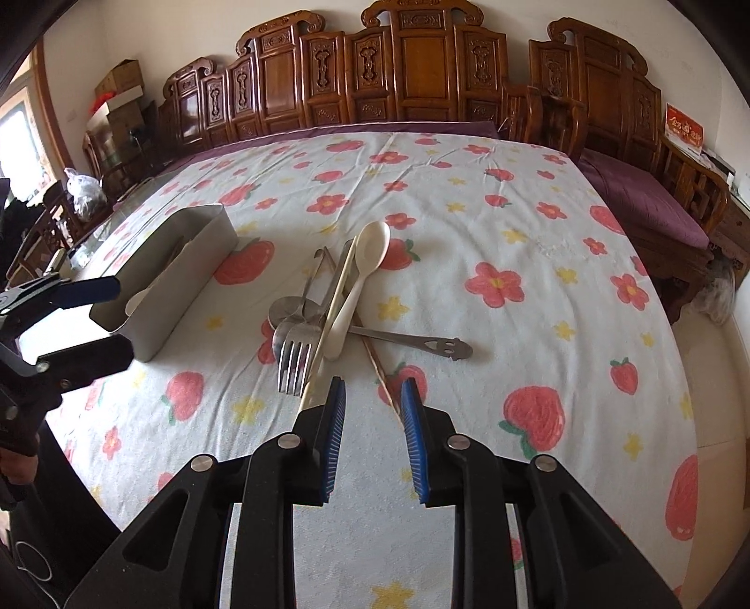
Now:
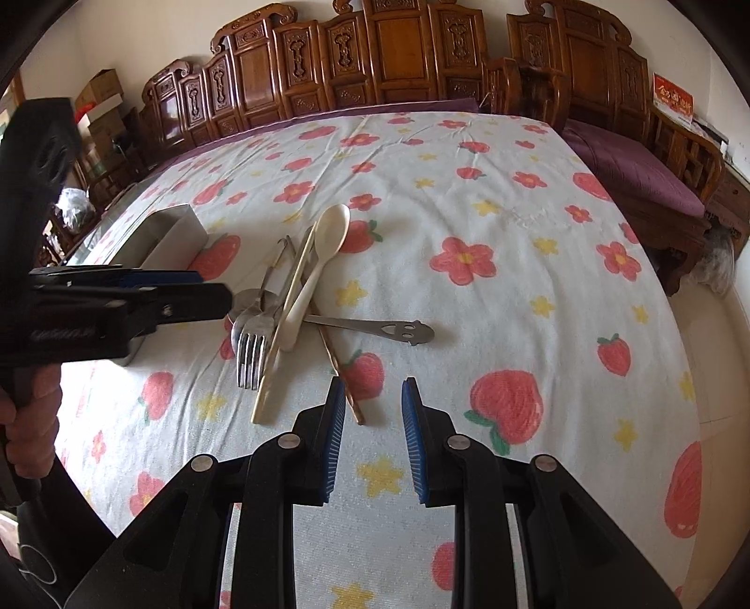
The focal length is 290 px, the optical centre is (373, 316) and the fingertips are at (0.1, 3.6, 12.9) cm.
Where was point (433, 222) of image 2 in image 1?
[467, 246]
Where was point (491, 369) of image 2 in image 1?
[522, 384]
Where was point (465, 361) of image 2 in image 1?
[499, 377]
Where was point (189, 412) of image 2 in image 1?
[222, 414]
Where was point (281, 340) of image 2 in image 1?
[325, 349]
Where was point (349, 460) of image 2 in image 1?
[394, 464]
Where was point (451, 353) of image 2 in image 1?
[487, 369]
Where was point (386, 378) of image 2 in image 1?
[429, 389]
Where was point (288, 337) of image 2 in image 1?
[333, 346]
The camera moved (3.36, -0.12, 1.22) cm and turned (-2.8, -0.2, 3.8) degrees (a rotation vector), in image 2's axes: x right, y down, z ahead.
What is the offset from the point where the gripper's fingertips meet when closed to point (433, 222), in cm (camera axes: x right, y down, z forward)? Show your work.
Same point in image 1: (467, 246)
Lens distortion: too large to triangulate
Depth by eye: about 26.5 cm
Right of the camera: about 5.8 cm
Down from the camera: about -9.0 cm
From the fingertips = (right, down, depth) - fingertips = (5.8, -9.0, 26.5) - (0.1, 3.6, 12.9) = (5.7, -12.6, 13.6) cm
Between the fingers? no
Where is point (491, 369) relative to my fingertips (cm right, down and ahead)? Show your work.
Same point in image 1: (522, 384)
Lens distortion: too large to triangulate
Depth by eye: about 17.3 cm
Right of the camera: about 7.6 cm
Down from the camera: about 3.4 cm
From the fingertips = (right, down, depth) - fingertips = (7.6, 3.4, 17.3) - (0.1, 3.6, 12.9) = (7.5, -0.2, 4.4) cm
Between the fingers? no
